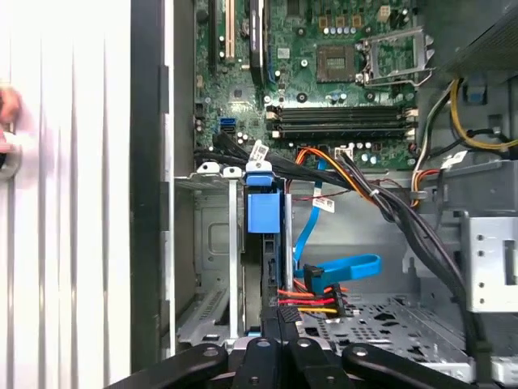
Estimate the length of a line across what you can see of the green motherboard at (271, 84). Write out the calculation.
True span: about 23.6 cm
Edge pixels: (196, 84), (409, 84)
Apparent span = 409 - 196 = 213 px
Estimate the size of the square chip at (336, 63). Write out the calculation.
True span: about 4.1 cm
Edge pixels: (336, 45), (336, 82)
Apparent span = 82 - 45 = 37 px
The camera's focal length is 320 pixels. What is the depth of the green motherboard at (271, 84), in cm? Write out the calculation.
Distance from the camera = focal length * true span / apparent span = 320 * 23.6 / 213 = 35.5 cm
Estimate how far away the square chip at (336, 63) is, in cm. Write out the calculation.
Distance from the camera = focal length * true span / apparent span = 320 * 4.1 / 37 = 35.5 cm
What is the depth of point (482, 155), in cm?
32.9
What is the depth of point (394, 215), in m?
0.288
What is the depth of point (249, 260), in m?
0.219
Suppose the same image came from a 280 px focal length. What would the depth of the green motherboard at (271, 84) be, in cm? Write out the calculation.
Distance from the camera = focal length * true span / apparent span = 280 * 23.6 / 213 = 31.0 cm
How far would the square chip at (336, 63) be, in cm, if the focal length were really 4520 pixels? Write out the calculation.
Distance from the camera = focal length * true span / apparent span = 4520 * 4.1 / 37 = 500.9 cm
